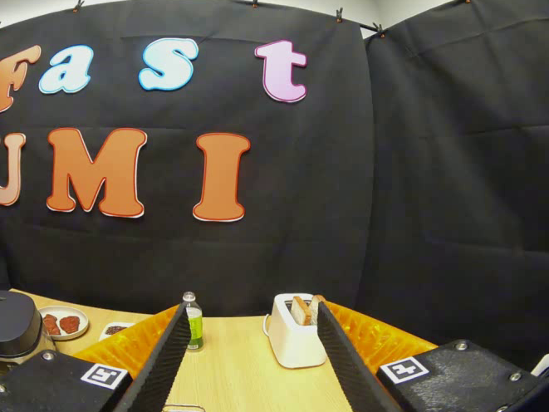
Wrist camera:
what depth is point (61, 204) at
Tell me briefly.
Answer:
Point (61, 204) sits 66.9 cm from the camera.
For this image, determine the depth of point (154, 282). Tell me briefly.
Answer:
The image puts point (154, 282) at a depth of 80.5 cm.
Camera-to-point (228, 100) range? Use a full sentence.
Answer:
From where the picture was taken, point (228, 100) is about 80.2 cm away.
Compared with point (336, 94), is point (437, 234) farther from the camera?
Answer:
No.
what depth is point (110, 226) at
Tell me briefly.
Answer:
Point (110, 226) is at a depth of 73.7 cm.
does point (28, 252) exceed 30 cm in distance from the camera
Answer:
Yes.
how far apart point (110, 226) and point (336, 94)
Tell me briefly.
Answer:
The straight-line distance between point (110, 226) and point (336, 94) is 96.0 cm.
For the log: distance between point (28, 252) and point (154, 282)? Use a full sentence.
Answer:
The segment joining point (28, 252) and point (154, 282) has a length of 51.9 cm.
